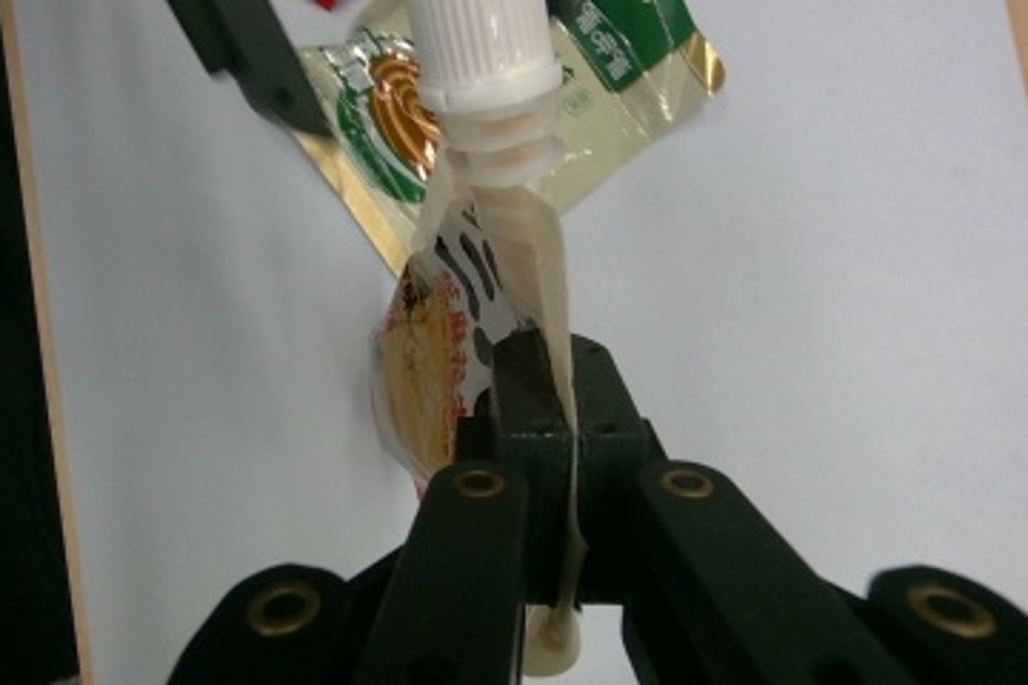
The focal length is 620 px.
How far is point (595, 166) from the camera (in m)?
0.280
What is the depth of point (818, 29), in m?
0.320
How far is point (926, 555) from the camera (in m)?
0.301
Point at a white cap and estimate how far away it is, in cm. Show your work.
Pixel: (484, 49)
Endpoints: (421, 57), (555, 57)
Apparent size = 555 - 421 = 134 px
Actual size ~ 1.9 cm
Depth = focal length * actual size / apparent size = 620 * 1.9 / 134 = 8.8 cm
